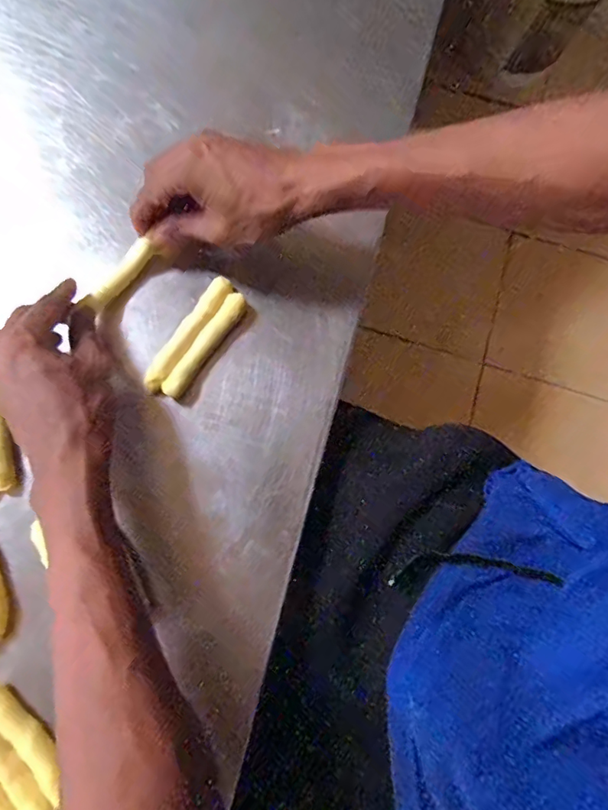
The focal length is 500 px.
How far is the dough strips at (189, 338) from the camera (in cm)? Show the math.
Edge pixels: (234, 287), (153, 394)
Actual span ≈ 11.0 cm
Apparent span = √((234 − 153)² + (394 − 287)²) = 134 px
Distance = focal length × actual span ÷ apparent span = 500 × 11.0 ÷ 134 = 41.0 cm
